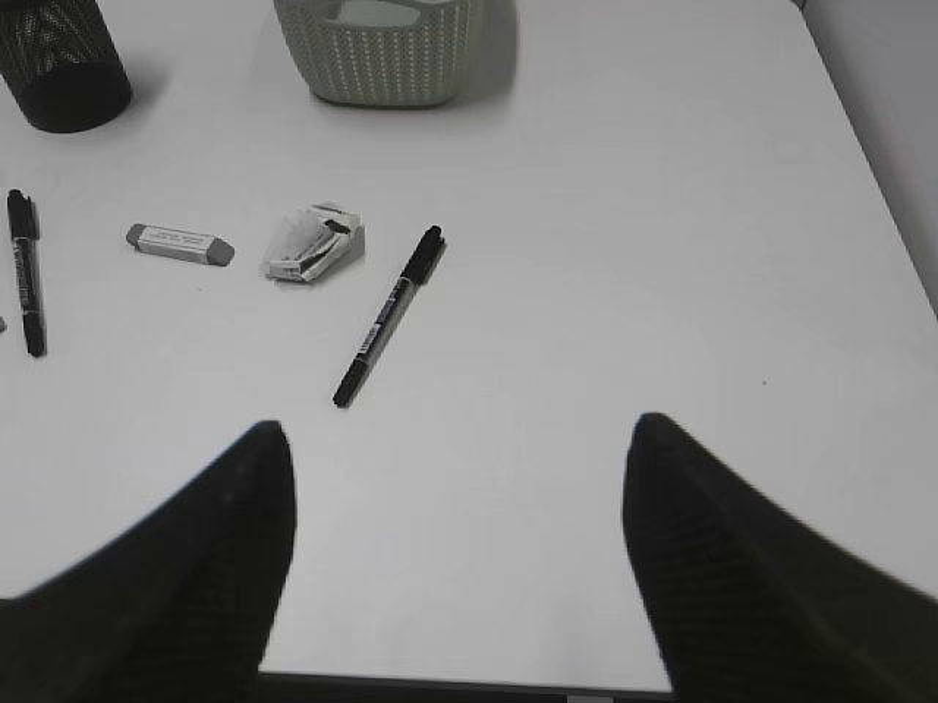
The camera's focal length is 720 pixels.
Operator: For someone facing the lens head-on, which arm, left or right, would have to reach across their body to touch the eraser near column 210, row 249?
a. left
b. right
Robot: a
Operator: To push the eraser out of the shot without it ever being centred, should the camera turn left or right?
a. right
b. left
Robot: a
